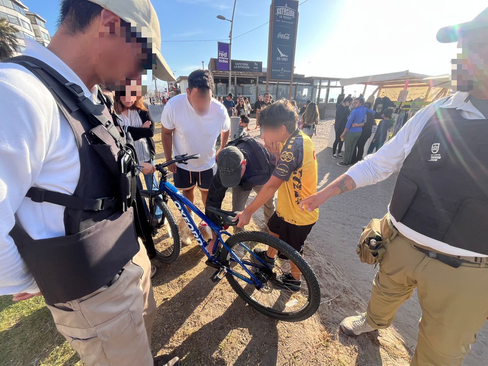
Can you tell whether the boy in yellow jersey at 287,186 is broader than 0.6 m? Write 1 for yes and 0 for no.
Answer:
0
What's the camera depth reading for the blue mountain bike at 241,256?
Answer:
~1.90 m.
From this photo, how wide is the black cap at 230,166?
Answer:
~0.15 m.
the hiking shoe at 356,325 or the man in white t-shirt at 194,133 nearer to camera
Answer:
The hiking shoe.
Estimate how far the man in white t-shirt at 194,133 lies from the black cap at 230,166 in the physical scene.
Answer:
~0.88 m.
